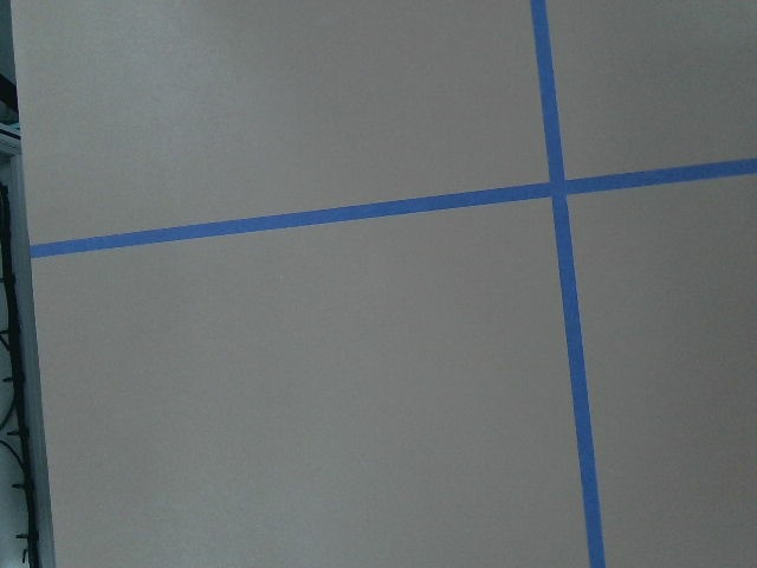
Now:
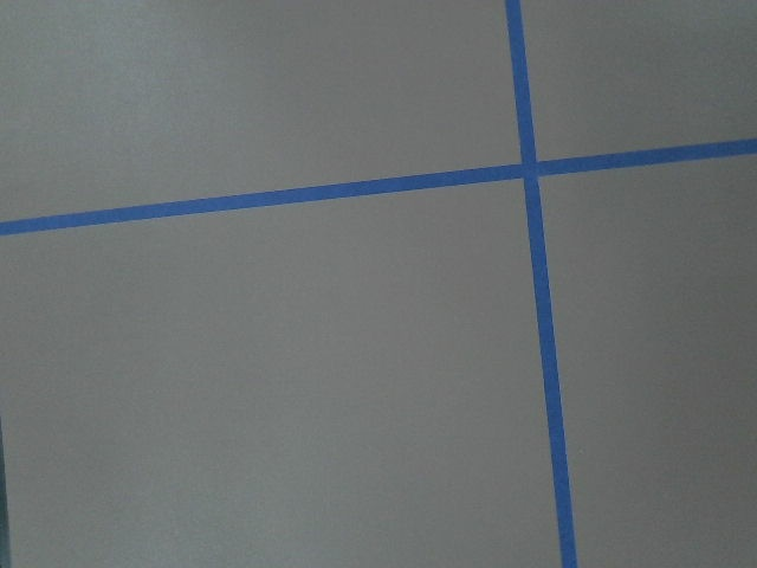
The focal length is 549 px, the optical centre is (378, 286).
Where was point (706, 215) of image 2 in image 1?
[739, 234]
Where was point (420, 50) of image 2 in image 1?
[447, 70]
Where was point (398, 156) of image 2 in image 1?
[425, 176]
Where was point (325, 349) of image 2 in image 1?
[355, 367]
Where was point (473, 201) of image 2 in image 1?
[501, 220]
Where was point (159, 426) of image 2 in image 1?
[194, 440]
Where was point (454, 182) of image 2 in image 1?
[482, 202]
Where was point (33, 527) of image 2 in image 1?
[76, 535]
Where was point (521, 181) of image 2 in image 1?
[549, 200]
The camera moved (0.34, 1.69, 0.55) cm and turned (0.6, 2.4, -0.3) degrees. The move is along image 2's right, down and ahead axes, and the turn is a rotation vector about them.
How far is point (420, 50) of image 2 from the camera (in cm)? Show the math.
In image 1: (447, 70)
Lens distortion: small
Without the rotation = (447, 70) rotated by (-0.6, -2.4, 0.3) degrees = (425, 78)
Parallax in y = 78 − 50 = 28 px
Pixels from centre = 78 − 286 = -208 px
Depth = (focal length × move down − pixels from centre × move ahead) ÷ parallax = (549 × 1.69 − (-208) × 0.55) ÷ 28 = (927.81 − (-114.4)) ÷ 28 = 1042.21 ÷ 28 = 37.2 cm
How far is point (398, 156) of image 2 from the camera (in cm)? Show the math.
In image 1: (425, 176)
Lens distortion: small
Without the rotation = (425, 176) rotated by (-0.6, -2.4, 0.3) degrees = (402, 182)
Parallax in y = 182 − 156 = 26 px
Pixels from centre = 182 − 286 = -104 px
Depth = (focal length × move down − pixels from centre × move ahead) ÷ parallax = (549 × 1.69 − (-104) × 0.55) ÷ 26 = (927.81 − (-57.2)) ÷ 26 = 985.01 ÷ 26 = 37.9 cm
